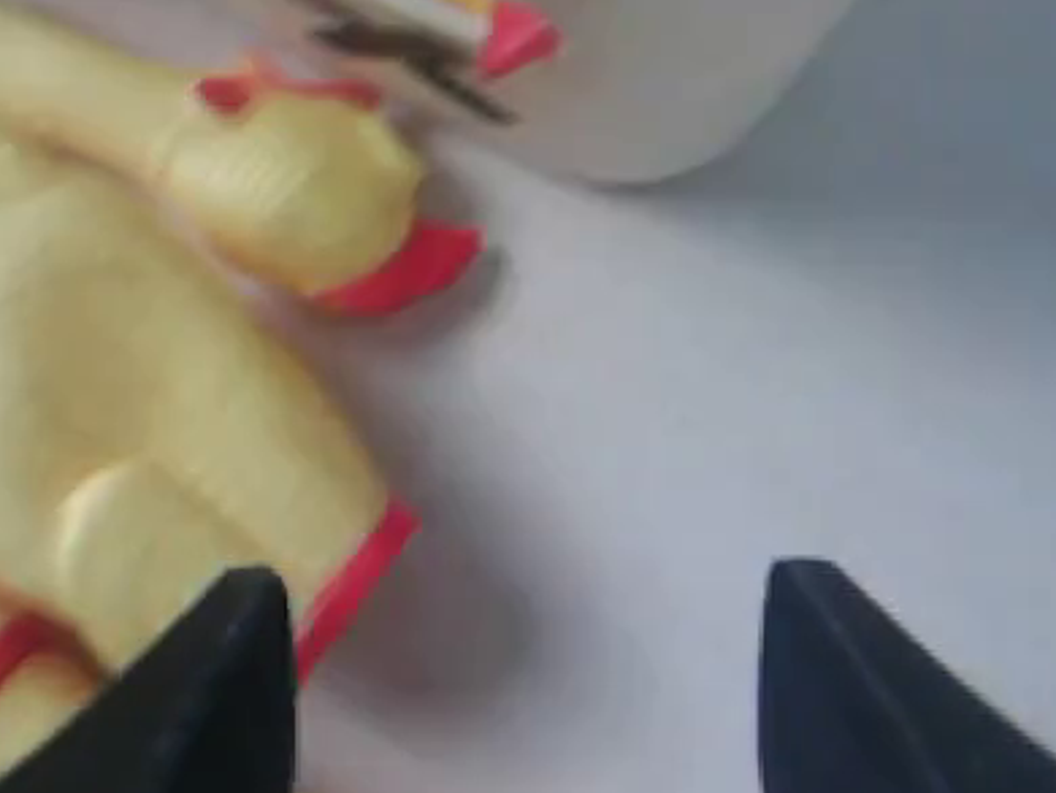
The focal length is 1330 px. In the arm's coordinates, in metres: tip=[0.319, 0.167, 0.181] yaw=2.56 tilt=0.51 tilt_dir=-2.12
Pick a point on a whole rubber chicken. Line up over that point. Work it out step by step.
Whole rubber chicken: at (23, 385)
Going straight down, the gripper lands at: (520, 567)
Offset right in the picture ≈ -0.091 m
Offset up in the picture ≈ 0.035 m
Picture right, in the arm's axes = (cos(yaw), sin(yaw)) = (cos(2.56), sin(2.56)) = (-0.836, 0.549)
Picture up, in the arm's axes = (-sin(yaw), cos(yaw)) = (-0.549, -0.836)
Move = offset right × picture right + offset up × picture up = -0.091 × (-0.836, 0.549) + 0.035 × (-0.549, -0.836) = (0.057, -0.079) m
Goal = tip + move = (0.319, 0.167) + (0.057, -0.079) = (0.376, 0.088) m
Distance to move = √(0.057² + (-0.079)²) = 0.097 m
Lined up to begin with (within 0.02 m)? 0.097 ≥ 0.02, so no
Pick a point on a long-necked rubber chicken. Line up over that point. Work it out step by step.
Long-necked rubber chicken: at (288, 169)
Going straight down, the gripper lands at: (520, 567)
Offset right in the picture ≈ -0.053 m
Offset up in the picture ≈ 0.087 m
Picture right, in the arm's axes = (cos(yaw), sin(yaw)) = (cos(2.56), sin(2.56)) = (-0.836, 0.549)
Picture up, in the arm's axes = (-sin(yaw), cos(yaw)) = (-0.549, -0.836)
Move = offset right × picture right + offset up × picture up = -0.053 × (-0.836, 0.549) + 0.087 × (-0.549, -0.836) = (-0.003, -0.102) m
Goal = tip + move = (0.319, 0.167) + (-0.003, -0.102) = (0.316, 0.065) m
Distance to move = √((-0.003)² + (-0.102)²) = 0.102 m
Lined up to begin with (within 0.02 m)? 0.102 ≥ 0.02, so no
